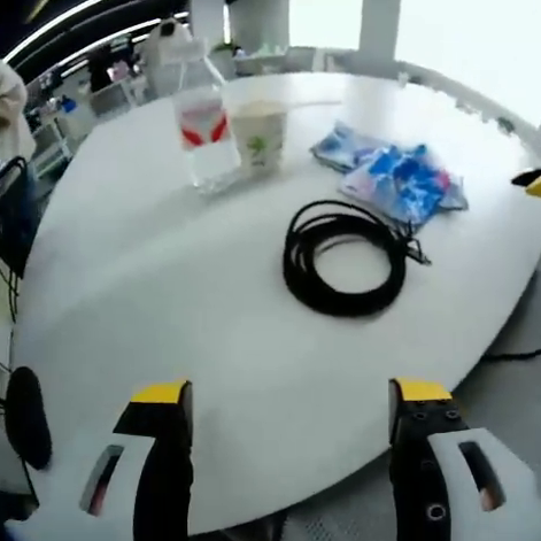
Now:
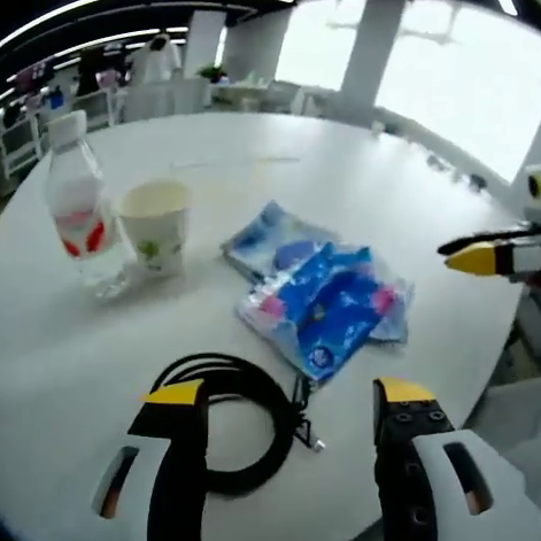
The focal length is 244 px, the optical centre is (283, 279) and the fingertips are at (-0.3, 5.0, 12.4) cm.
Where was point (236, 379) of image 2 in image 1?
[354, 223]
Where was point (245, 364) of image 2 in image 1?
[360, 209]
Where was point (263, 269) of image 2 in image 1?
[348, 163]
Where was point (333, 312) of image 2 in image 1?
[411, 185]
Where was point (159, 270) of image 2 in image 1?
[262, 165]
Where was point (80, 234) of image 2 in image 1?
[207, 125]
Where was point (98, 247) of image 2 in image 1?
[220, 138]
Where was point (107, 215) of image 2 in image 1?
[227, 113]
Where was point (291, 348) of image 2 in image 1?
[387, 206]
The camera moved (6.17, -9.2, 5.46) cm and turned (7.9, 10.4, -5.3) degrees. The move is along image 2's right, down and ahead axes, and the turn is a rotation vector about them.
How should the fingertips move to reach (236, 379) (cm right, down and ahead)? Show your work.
Match in image 1: (354, 223)
Lens distortion: too large to triangulate
Depth ≈ 17.2 cm
Right of the camera ≈ -3.6 cm
Down from the camera ≈ 7.6 cm
Offset = (right, down, depth) - fingertips = (-3.6, 7.6, 17.2) - (-0.3, 5.0, 12.4) = (-3.3, 2.6, 4.8) cm
If I closed now, would that point be between the fingertips? no
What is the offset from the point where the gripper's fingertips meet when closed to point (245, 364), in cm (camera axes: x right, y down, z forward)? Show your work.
Match in image 1: (360, 209)
Lens distortion: small
With the camera's turn undone = (360, 209) rotated by (-7.9, -10.4, 5.3) degrees = (316, 251)
Parallax in y = 251 - 364 = -113 px
Pixels from centre = 251 - 279 = -28 px
Depth = (focal length · move down - pixels from centre · move ahead) / parallax = (244 · (-9.2) - (-28) · 5.46) / (-113) = (-2244.8 - (-152.88)) / (-113) = -2091.92 / (-113) = 18.5 cm
Right of the camera ≈ -3.1 cm
Down from the camera ≈ 6.8 cm
Offset = (right, down, depth) - fingertips = (-3.1, 6.8, 18.5) - (-0.3, 5.0, 12.4) = (-2.8, 1.8, 6.1) cm
If I closed now, would that point be between the fingertips? no
